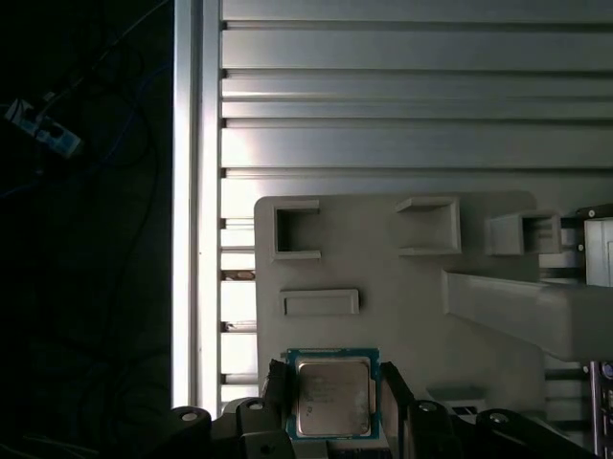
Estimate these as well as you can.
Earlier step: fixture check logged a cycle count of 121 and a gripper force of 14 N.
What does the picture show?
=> A gripper holds a computer processor above a grey plastic fixture on a slotted metal surface, with a dark floor and cables to the left.
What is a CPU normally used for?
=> Running a computer's instructions
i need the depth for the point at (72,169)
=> 111.6 centimeters
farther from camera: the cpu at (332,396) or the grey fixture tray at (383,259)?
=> the grey fixture tray
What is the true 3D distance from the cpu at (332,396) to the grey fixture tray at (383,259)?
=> 15.6 centimeters
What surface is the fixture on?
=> A slotted metal table
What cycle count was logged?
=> The logged cycle count was 121.
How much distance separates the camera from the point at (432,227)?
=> 28.4 centimeters
